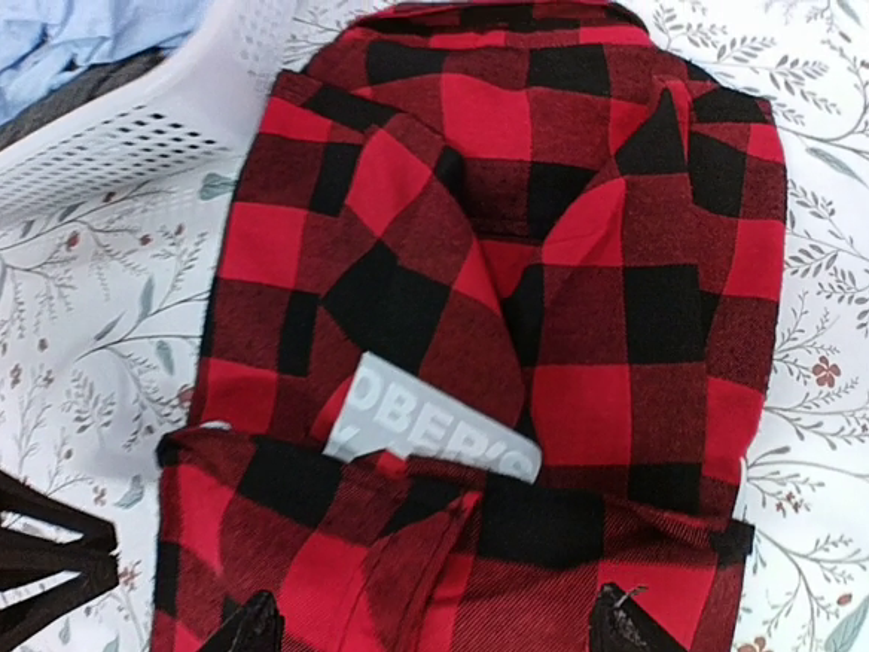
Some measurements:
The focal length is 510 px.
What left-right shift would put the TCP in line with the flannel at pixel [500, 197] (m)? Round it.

Right 0.03 m.

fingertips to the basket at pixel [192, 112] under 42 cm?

Yes.

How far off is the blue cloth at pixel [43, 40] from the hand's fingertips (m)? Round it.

0.39 m.

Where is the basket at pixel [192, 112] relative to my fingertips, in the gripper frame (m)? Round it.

Left 0.11 m, up 0.10 m, forward 0.16 m.

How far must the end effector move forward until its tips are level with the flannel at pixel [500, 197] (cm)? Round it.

15 cm.

